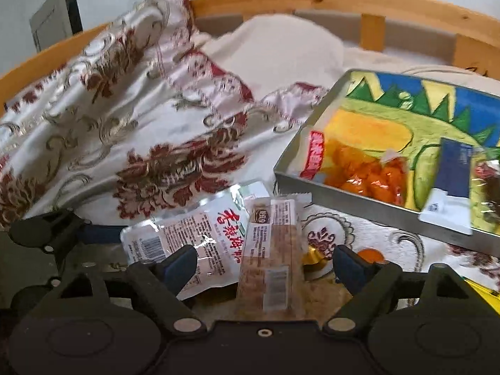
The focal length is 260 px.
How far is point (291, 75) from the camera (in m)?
0.417
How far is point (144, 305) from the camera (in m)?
0.064
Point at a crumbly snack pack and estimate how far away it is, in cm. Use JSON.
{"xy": [271, 280], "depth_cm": 14.8}
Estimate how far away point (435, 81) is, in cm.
31.3
